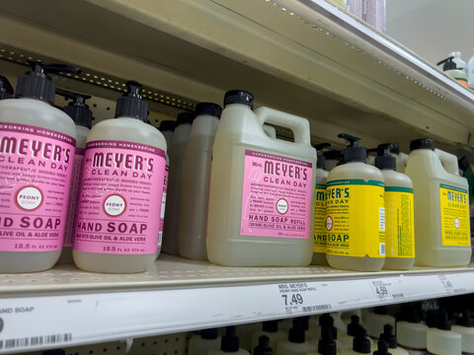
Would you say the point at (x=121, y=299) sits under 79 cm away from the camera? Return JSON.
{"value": true}
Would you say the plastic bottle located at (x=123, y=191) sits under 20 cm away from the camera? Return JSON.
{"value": false}
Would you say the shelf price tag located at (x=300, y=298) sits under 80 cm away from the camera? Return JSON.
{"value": true}
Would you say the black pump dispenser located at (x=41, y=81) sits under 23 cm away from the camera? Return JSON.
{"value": false}
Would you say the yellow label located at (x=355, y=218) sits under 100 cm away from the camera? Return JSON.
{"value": true}
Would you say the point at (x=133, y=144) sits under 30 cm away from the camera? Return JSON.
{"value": false}
